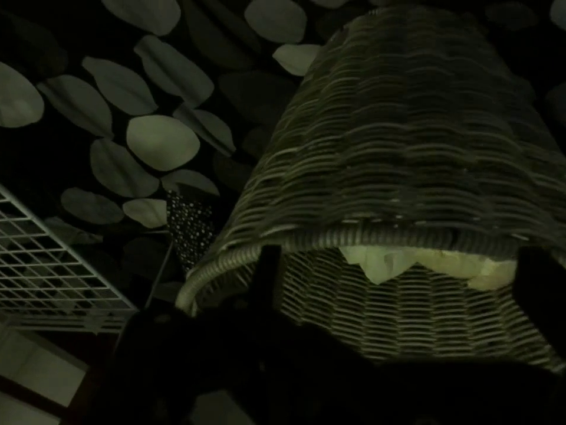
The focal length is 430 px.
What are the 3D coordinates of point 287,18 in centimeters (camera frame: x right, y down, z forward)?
(0.4, -16.8, 37.7)

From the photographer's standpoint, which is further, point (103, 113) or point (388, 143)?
point (103, 113)

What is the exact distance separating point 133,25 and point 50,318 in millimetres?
469

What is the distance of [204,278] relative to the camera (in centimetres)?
21.8

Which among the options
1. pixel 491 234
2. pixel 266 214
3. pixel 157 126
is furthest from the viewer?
pixel 157 126

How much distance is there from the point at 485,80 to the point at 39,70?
47.3cm

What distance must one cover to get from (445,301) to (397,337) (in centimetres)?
5.9

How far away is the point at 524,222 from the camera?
17.6 centimetres

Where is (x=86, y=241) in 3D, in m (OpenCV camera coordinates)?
(-0.350, 0.052, 0.804)

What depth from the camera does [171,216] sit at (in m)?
0.572

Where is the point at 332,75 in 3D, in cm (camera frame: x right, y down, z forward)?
(3.5, -9.7, 30.4)

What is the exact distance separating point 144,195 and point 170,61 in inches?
9.61

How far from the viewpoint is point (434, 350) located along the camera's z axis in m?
0.389

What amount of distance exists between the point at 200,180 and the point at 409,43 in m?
0.344

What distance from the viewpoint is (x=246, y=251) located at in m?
0.195

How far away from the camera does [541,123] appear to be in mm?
272

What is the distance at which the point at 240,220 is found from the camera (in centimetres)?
22.1

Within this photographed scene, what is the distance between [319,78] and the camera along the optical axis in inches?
12.55

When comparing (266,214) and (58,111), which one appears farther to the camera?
(58,111)

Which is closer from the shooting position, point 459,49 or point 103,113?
point 459,49

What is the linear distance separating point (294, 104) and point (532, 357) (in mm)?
276

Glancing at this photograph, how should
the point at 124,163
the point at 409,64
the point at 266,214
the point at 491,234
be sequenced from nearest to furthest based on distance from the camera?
the point at 491,234 → the point at 266,214 → the point at 409,64 → the point at 124,163

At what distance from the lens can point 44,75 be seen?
20.21 inches
